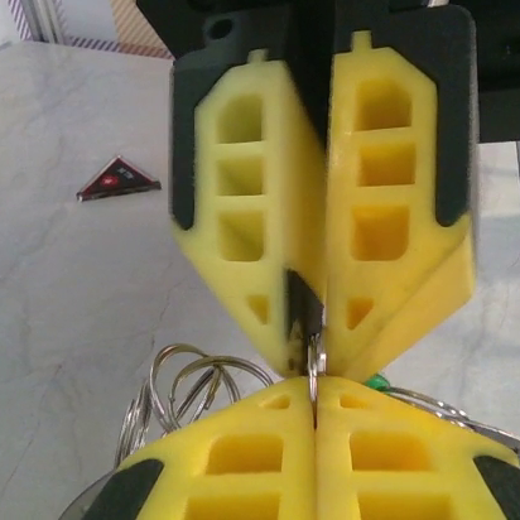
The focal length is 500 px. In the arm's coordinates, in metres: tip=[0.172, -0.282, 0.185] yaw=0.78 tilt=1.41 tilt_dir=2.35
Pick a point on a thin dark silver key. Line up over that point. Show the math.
Thin dark silver key: pixel (303, 309)
Going straight down, the gripper lands at: (316, 406)
Offset right in the picture ≈ -0.002 m
Offset up in the picture ≈ 0.012 m
Picture right, in the arm's axes = (cos(yaw), sin(yaw)) = (cos(0.78), sin(0.78)) = (0.711, 0.703)
Picture up, in the arm's axes = (-sin(yaw), cos(yaw)) = (-0.703, 0.711)
Move = offset right × picture right + offset up × picture up = -0.002 × (0.711, 0.703) + 0.012 × (-0.703, 0.711) = (-0.010, 0.007) m
Target = tip + move = (0.172, -0.282) + (-0.010, 0.007) = (0.162, -0.275) m
Length of the move = √((-0.010)² + 0.007²) = 0.012 m
Lined up before the move (within 0.02 m)? 0.012 < 0.02, so yes
